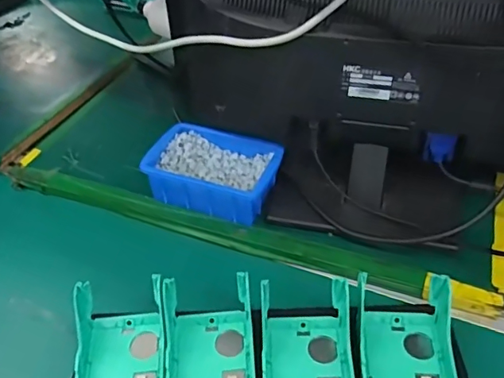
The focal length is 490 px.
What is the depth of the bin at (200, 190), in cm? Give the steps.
Opposite edges: (146, 153), (271, 187)
True size: about 15.6 cm
Size in pixels = sqrt((271 - 146)^2 + (187 - 153)^2) = 130 px
Distance from the camera = focal length * true size / size in pixels = 490 * 15.6 / 130 = 58.8 cm
